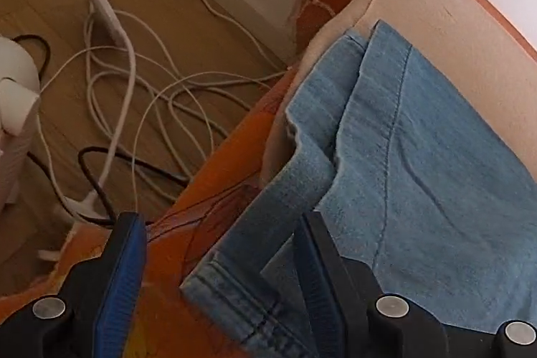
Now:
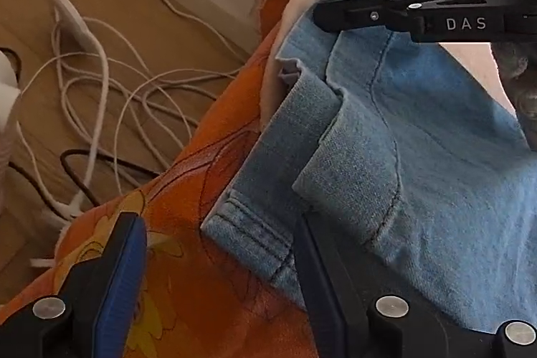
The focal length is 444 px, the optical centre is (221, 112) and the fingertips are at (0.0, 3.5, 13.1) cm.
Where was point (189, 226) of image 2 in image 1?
[171, 282]
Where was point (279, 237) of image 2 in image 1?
[256, 303]
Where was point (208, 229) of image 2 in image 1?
[187, 290]
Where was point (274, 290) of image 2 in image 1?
[244, 352]
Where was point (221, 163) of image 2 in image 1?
[212, 220]
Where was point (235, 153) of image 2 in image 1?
[228, 210]
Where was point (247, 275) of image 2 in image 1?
[221, 334]
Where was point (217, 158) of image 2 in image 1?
[209, 214]
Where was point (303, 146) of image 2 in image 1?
[296, 222]
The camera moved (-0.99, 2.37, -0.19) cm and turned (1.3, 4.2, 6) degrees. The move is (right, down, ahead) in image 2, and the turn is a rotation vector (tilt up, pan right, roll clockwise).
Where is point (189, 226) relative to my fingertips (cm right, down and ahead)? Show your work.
Same point in image 1: (171, 282)
Lens distortion: too large to triangulate
Depth by eye ≈ 13.6 cm
Right of the camera = (x − centre x) × depth ÷ focal length = (189 − 221) × 13.6 ÷ 444 = -1.0 cm
Down from the camera = (y − centre y) × depth ÷ focal length = (226 − 112) × 13.6 ÷ 444 = 3.5 cm
From the fingertips = (right, down, depth) − fingertips = (-1.0, 3.5, 13.6) − (0.0, 3.5, 13.1) = (-1.0, 0.0, 0.5) cm
Between the fingers? maybe
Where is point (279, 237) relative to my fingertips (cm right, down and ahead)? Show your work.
Same point in image 1: (256, 303)
Lens distortion: too large to triangulate
Depth by eye ≈ 13.4 cm
Right of the camera = (x − centre x) × depth ÷ focal length = (279 − 221) × 13.4 ÷ 444 = 1.8 cm
Down from the camera = (y − centre y) × depth ÷ focal length = (237 − 112) × 13.4 ÷ 444 = 3.8 cm
From the fingertips = (right, down, depth) − fingertips = (1.8, 3.8, 13.4) − (0.0, 3.5, 13.1) = (1.8, 0.3, 0.3) cm
Between the fingers? yes
